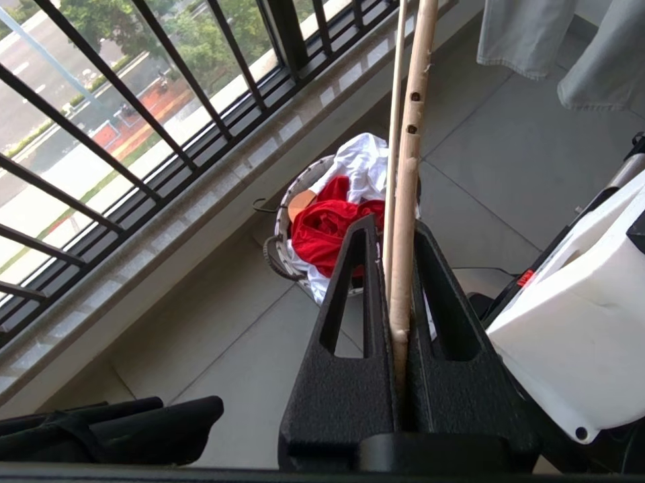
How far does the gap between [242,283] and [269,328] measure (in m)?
0.178

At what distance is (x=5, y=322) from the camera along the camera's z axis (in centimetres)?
118.8

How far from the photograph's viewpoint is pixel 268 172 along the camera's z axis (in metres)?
1.372

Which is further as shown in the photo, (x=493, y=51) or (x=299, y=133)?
(x=299, y=133)

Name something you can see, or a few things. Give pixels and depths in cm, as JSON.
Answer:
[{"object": "red T-shirt", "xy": [327, 229], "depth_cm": 104.7}, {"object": "pale tiled floor", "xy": [502, 141], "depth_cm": 150.2}]

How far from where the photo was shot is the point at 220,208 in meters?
1.307

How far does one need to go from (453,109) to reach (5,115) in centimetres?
130.0

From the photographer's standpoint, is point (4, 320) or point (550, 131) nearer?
point (4, 320)

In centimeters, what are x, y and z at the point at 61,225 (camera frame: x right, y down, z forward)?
(-64.7, -4.1, 113.2)

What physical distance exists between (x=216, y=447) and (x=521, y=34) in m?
1.388

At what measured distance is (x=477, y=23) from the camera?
5.335 feet

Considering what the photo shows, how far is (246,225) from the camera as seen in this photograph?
4.959ft

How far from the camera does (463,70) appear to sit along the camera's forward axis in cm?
160.7

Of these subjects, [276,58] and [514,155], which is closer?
[276,58]

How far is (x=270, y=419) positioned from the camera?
4.406 feet

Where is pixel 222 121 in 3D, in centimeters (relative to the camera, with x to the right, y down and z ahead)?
(-26.3, -32.2, 119.6)

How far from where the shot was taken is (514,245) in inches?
54.65

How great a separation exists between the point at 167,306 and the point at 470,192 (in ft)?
3.556
